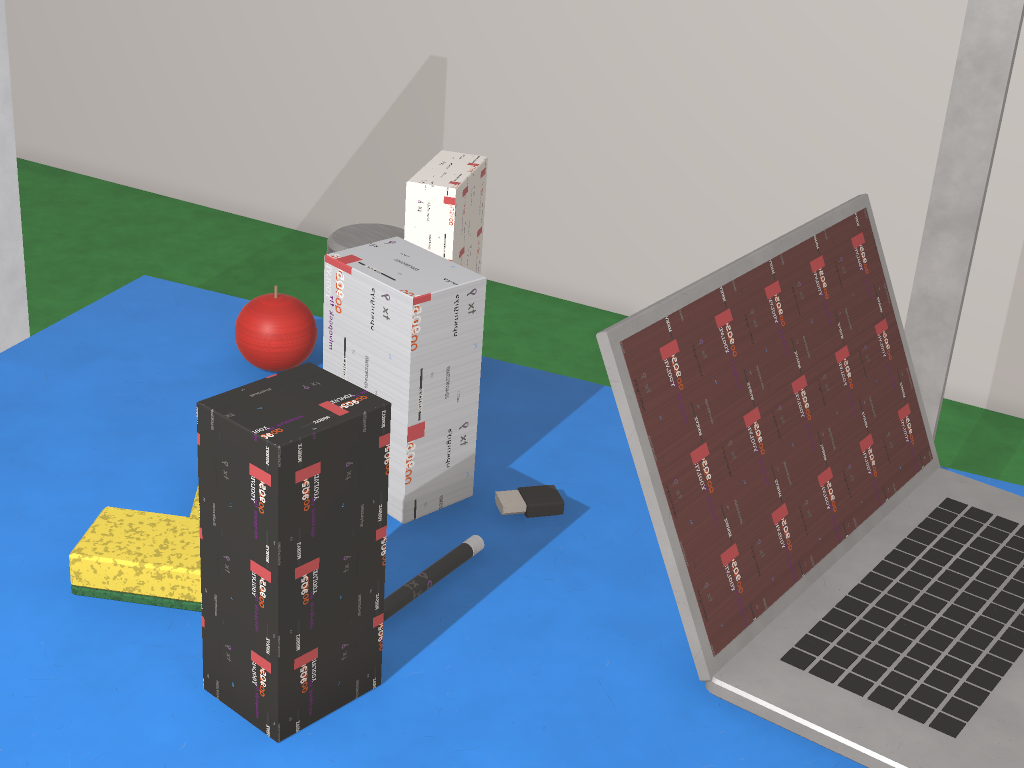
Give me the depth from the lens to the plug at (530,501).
Roughly 108.0 cm from the viewpoint.
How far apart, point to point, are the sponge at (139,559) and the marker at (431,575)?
Roughly 18.3 cm in a straight line.
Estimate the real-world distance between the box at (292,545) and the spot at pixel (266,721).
About 11.5 cm.
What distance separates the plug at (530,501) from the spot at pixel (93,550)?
30.1 cm
